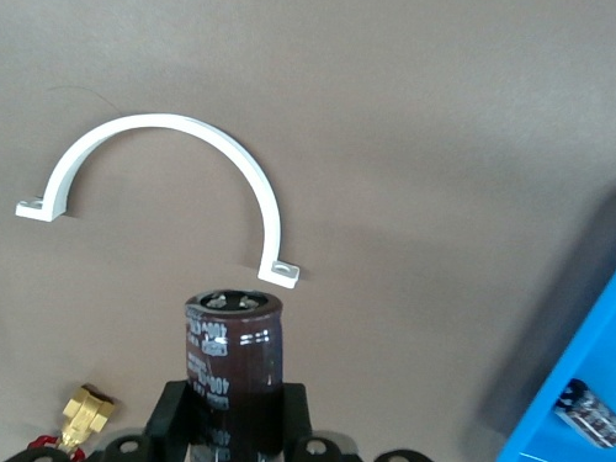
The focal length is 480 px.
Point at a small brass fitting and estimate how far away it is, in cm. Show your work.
Position in the image: (88, 415)
Endpoints: (64, 409), (98, 431)
Size in the image = √((98 − 64)² + (431 − 409)²) = 40 px
Actual size ≈ 3.2 cm
Distance = focal length × actual size ÷ size in the image = 480 × 3.2 ÷ 40 = 38.4 cm
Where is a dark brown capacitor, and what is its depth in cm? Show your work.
Position in the image: (234, 393)
Endpoints: (197, 397), (282, 397)
Size in the image = 282 − 197 = 85 px
Actual size ≈ 2.5 cm
Distance = focal length × actual size ÷ size in the image = 480 × 2.5 ÷ 85 = 14.1 cm
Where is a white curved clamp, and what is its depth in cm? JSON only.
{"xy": [166, 122], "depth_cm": 29.9}
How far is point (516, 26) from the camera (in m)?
0.29
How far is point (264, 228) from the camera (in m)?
0.34
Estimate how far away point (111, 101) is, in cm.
32.0
